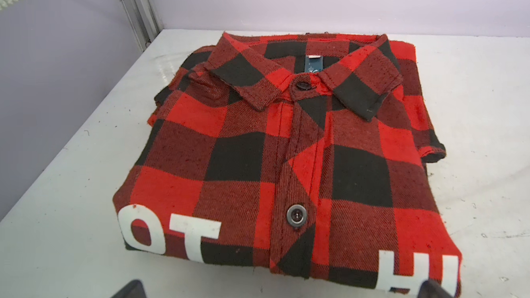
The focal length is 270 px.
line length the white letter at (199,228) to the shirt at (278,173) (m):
0.055
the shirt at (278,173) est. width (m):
0.188
